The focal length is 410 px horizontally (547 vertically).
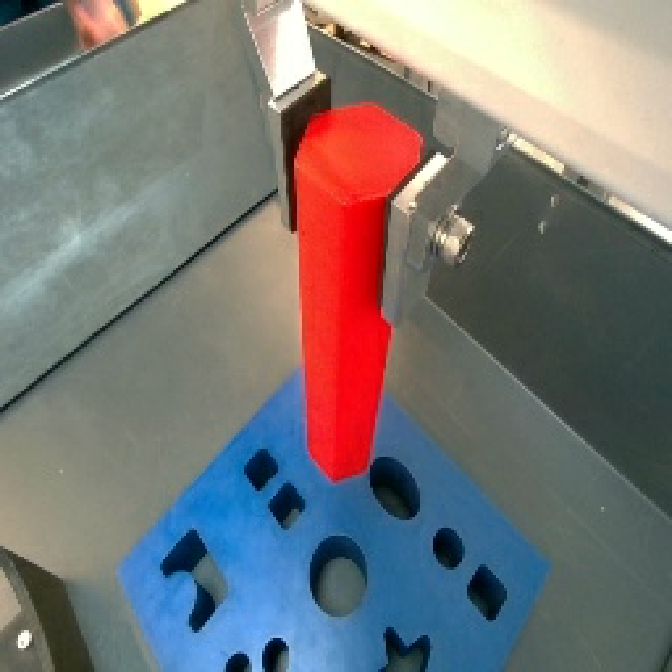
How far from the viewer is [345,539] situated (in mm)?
318

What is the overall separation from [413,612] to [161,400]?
29.5 centimetres

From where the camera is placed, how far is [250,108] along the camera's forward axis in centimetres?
54.7

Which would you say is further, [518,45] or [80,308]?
[80,308]

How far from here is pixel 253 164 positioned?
554mm

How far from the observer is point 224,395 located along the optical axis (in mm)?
432

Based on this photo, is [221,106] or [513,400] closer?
[513,400]

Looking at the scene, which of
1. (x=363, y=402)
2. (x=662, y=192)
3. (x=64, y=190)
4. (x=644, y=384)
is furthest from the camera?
(x=64, y=190)

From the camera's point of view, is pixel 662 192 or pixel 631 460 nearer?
pixel 662 192

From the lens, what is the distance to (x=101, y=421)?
426 mm

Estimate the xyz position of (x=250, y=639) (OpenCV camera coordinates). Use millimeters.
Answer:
(-54, 159, 284)

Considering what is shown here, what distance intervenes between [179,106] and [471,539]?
47.5 centimetres

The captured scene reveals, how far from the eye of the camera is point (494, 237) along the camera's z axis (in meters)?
0.375

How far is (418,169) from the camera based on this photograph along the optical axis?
0.109m

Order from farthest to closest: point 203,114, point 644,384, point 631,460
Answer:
point 203,114 → point 631,460 → point 644,384

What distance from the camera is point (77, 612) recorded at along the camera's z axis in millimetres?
344

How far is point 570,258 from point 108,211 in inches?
18.73

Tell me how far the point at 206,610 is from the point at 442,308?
32.6 cm

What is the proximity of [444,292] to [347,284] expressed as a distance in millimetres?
347

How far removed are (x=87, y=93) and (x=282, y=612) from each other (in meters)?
0.435

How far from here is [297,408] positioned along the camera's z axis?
1.194 feet

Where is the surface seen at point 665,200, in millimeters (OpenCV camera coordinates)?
(51, -15, 61)

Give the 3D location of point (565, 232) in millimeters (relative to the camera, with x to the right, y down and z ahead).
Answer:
(188, -62, 322)
